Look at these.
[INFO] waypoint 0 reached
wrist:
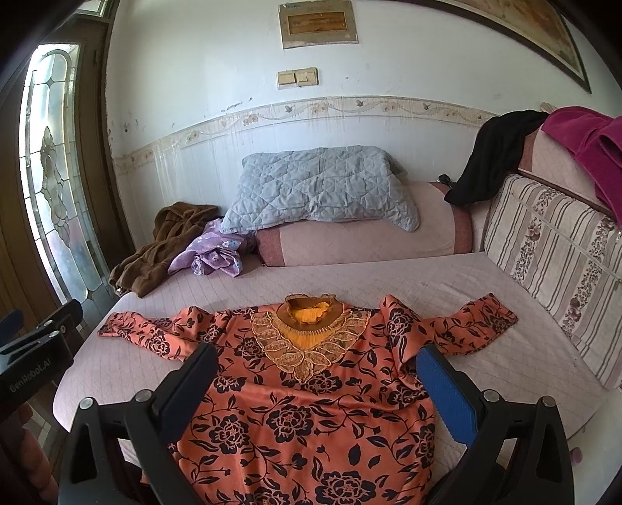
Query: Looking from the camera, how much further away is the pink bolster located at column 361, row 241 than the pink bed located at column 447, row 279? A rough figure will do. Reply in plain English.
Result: Roughly 140 mm farther from the camera.
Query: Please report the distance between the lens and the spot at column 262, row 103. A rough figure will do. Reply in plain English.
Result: That's 801 mm.
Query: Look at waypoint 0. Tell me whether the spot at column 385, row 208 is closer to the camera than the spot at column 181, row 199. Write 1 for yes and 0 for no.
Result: 1
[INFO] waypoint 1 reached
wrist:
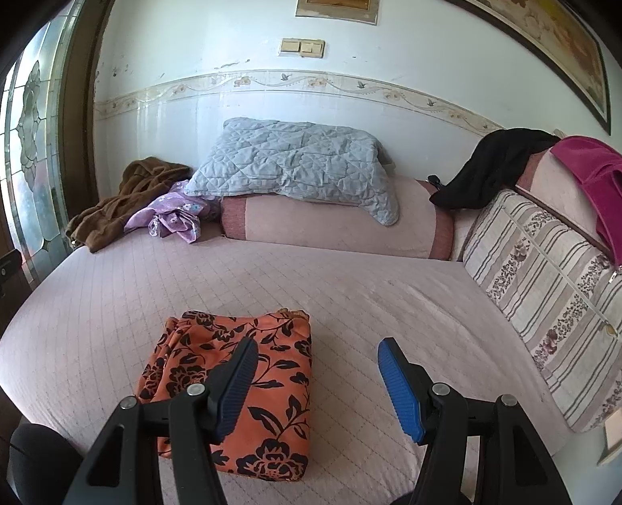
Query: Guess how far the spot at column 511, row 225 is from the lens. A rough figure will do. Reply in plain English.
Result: Maybe 535 mm.
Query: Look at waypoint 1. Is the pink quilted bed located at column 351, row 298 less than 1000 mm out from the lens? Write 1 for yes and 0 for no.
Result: 1
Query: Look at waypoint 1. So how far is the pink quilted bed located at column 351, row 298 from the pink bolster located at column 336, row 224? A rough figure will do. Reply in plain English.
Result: It comes to 270 mm.
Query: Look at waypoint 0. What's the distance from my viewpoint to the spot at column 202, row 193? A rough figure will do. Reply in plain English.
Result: 1003 mm from the camera.
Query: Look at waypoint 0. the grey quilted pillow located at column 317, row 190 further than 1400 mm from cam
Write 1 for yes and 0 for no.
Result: 0
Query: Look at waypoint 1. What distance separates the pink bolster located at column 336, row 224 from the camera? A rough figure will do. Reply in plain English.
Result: The depth is 735 mm.
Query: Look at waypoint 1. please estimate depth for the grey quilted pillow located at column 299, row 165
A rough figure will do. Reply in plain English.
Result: That's 654 mm.
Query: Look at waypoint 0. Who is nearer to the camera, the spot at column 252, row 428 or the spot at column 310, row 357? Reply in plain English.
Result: The closer one is the spot at column 252, row 428.
